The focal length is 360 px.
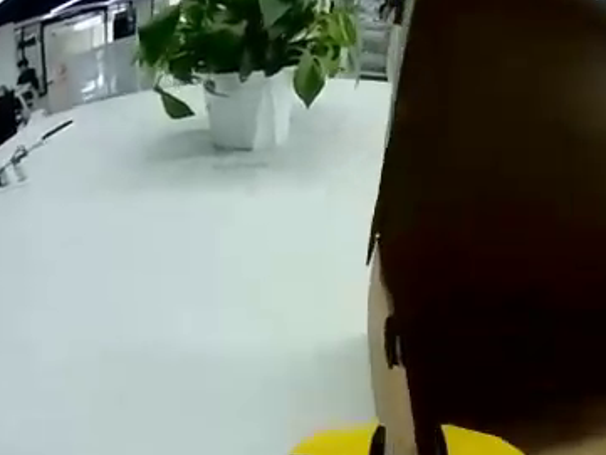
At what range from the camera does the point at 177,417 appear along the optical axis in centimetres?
21.1

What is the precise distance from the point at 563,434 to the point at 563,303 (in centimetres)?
11.0

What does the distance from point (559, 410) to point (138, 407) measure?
0.993 ft

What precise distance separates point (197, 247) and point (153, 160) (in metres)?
0.280

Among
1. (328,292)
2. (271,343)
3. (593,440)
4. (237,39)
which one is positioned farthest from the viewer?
(237,39)

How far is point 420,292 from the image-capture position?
0.229 m

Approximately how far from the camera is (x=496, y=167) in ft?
0.589

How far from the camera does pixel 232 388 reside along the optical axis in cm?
23.0

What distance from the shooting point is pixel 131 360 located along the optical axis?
0.251 metres

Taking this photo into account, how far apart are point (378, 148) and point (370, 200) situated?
0.559 feet

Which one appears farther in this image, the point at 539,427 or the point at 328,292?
the point at 328,292

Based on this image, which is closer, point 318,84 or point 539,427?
point 539,427

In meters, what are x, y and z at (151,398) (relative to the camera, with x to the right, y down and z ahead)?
(-0.120, 0.117, 0.224)

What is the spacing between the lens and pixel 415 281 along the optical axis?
223 mm

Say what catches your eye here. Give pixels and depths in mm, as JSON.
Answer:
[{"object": "potted plant", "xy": [252, 44], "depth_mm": 419}, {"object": "brown cardboard shoe box", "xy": [563, 245], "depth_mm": 192}, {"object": "white table", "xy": [143, 313], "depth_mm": 292}]

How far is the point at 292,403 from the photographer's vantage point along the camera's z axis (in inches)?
8.57

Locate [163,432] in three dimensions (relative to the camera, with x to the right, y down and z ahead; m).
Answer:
(-0.107, 0.131, 0.202)

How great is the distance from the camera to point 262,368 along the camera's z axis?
243 mm
